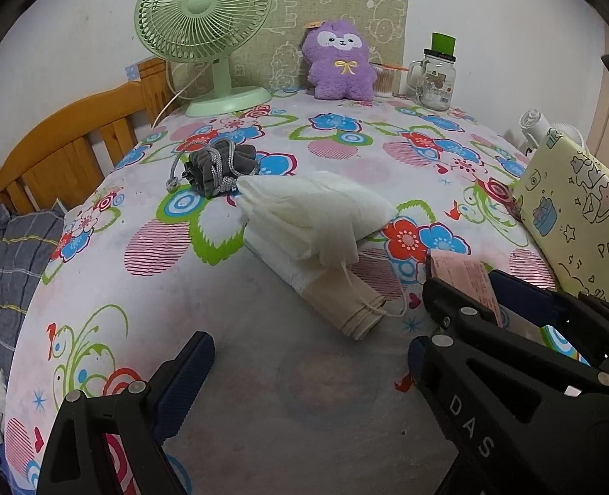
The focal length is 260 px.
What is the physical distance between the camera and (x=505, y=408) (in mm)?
35

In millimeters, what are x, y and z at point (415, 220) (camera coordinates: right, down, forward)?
(82, -21, 178)

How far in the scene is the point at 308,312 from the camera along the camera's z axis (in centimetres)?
12.8

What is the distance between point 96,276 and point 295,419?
0.562 ft

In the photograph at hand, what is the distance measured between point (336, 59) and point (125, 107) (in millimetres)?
498

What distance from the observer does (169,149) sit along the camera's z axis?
292mm

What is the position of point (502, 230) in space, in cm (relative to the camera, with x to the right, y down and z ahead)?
(17.1, -1.8, 17.3)

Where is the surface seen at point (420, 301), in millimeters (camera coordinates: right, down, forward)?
(65, 29, 131)

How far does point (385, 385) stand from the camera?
0.10 metres

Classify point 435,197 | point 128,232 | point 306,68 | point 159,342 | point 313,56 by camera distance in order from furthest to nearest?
point 306,68 → point 313,56 → point 435,197 → point 128,232 → point 159,342

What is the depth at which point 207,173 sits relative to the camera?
0.18 meters

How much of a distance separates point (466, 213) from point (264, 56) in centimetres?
55.2

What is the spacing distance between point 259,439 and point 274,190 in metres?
0.12

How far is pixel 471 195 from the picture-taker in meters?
0.21

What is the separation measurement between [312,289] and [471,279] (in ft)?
0.32

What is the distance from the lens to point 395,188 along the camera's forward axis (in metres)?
0.21

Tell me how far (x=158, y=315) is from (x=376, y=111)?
16.92 inches

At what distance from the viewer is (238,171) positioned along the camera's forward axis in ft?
0.63

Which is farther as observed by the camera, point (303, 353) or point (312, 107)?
point (312, 107)

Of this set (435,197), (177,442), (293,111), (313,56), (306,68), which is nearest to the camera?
(177,442)

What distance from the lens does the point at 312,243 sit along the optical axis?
0.11 meters

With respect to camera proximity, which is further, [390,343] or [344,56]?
[344,56]

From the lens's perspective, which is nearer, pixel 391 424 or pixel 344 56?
pixel 391 424
